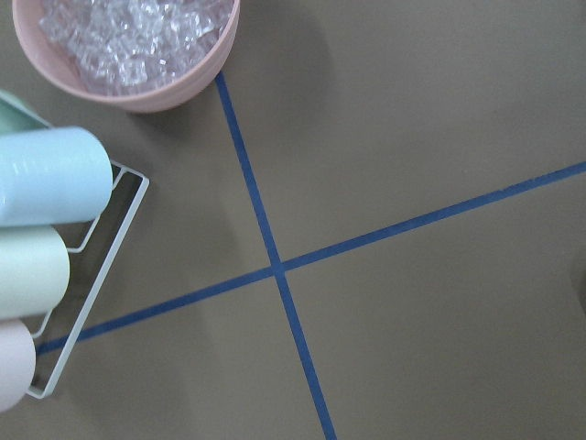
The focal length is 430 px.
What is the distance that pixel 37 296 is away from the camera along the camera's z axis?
324 millimetres

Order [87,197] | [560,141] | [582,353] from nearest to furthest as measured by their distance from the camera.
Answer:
[87,197], [582,353], [560,141]

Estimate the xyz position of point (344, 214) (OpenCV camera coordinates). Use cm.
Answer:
(5.2, -0.8, 43.1)

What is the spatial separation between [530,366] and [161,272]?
1.210 feet

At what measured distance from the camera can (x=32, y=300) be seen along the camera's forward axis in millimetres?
322

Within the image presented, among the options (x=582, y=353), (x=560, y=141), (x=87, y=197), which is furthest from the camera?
(x=560, y=141)

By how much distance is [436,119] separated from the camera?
442 mm

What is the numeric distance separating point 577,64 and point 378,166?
0.776 feet

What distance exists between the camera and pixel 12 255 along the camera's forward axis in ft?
1.016

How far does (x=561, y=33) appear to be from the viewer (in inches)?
17.69

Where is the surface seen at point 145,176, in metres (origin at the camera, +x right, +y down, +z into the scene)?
(-0.154, -0.048, 0.442)

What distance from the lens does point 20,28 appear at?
0.378 meters

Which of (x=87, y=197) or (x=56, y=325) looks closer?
(x=87, y=197)

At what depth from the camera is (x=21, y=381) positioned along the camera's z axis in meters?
0.322

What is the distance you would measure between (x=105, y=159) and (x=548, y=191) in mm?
417

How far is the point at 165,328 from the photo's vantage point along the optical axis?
421 millimetres

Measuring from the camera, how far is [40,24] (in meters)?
0.401

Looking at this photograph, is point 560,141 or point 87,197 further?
point 560,141

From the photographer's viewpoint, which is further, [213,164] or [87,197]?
[213,164]

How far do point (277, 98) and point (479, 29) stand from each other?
0.228 metres

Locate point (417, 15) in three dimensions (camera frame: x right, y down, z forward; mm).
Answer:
(135, -224, 460)

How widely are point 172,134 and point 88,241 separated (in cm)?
14.0

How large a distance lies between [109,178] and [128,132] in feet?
0.398
